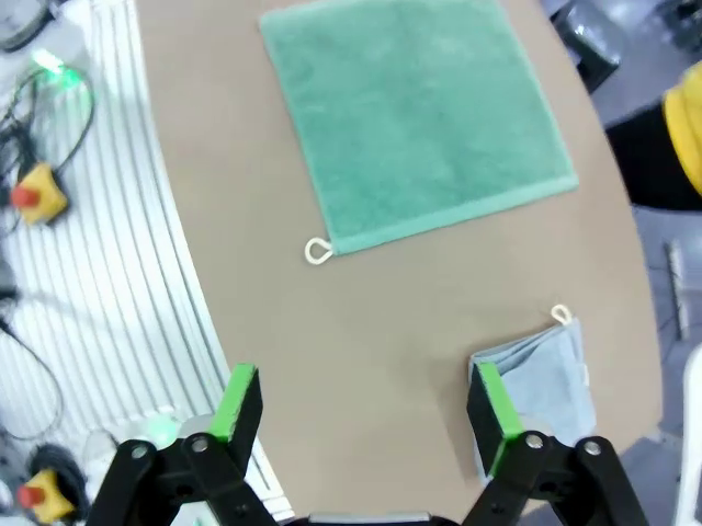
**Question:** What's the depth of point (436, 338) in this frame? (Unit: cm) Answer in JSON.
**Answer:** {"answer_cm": 45.2}

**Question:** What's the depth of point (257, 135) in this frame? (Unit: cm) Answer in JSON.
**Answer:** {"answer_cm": 43.5}

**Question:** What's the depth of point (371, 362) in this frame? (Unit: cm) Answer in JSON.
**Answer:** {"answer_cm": 44.2}

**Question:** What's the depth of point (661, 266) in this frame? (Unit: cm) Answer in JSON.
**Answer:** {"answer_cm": 148.4}

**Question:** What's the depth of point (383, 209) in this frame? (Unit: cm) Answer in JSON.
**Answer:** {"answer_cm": 44.7}

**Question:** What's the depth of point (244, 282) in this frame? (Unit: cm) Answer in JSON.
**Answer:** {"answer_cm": 42.8}

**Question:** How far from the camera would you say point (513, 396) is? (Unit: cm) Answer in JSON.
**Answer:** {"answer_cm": 43.9}

